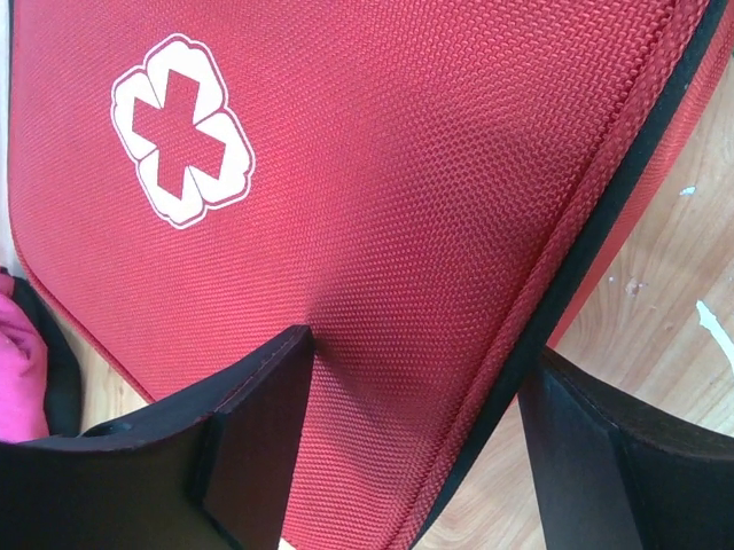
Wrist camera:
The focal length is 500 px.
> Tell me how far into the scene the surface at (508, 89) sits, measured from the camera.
The camera is 4.0 inches from the surface at (508, 89).
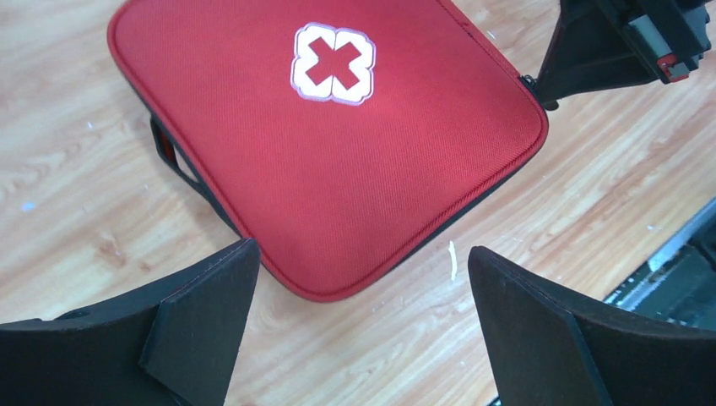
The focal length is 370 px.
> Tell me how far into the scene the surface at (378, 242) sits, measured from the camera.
The camera is 8.7 inches from the surface at (378, 242).
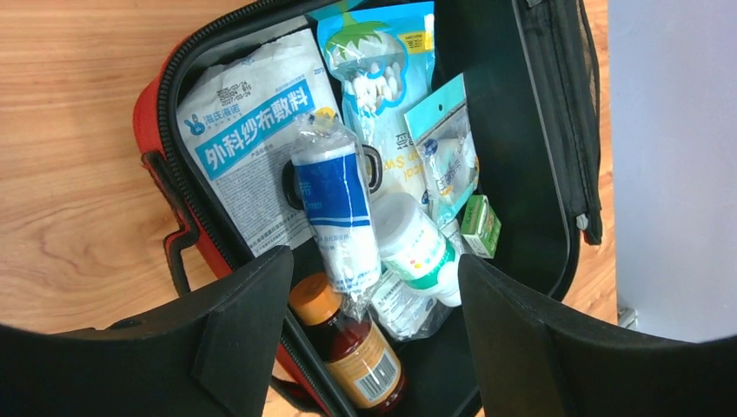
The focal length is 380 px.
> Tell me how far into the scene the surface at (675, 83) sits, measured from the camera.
The camera is 18.9 inches from the surface at (675, 83).
